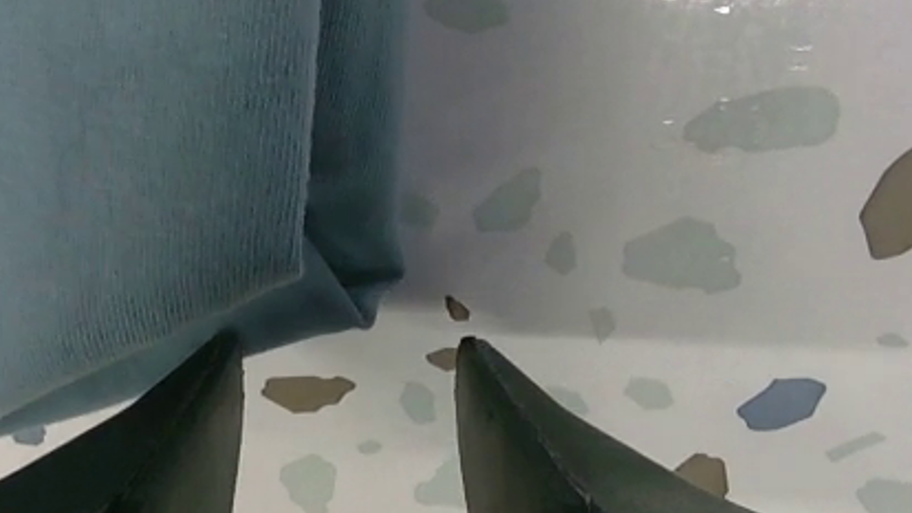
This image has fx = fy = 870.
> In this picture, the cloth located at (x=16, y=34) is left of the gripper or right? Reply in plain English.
To reach the cloth located at (x=16, y=34), the hand has to go left.
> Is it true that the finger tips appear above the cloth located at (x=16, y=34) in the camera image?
No.
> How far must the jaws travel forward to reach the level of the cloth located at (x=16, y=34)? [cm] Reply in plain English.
The along-axis distance from the fingertips to the cloth located at (x=16, y=34) works out to 3.2 cm.
